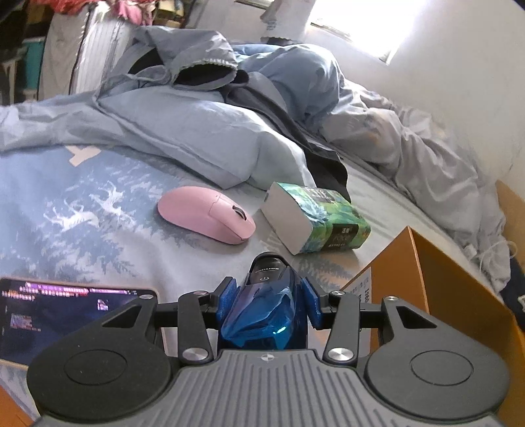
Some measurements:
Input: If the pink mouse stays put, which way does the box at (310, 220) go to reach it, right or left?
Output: left
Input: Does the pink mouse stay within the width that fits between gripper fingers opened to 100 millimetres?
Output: yes
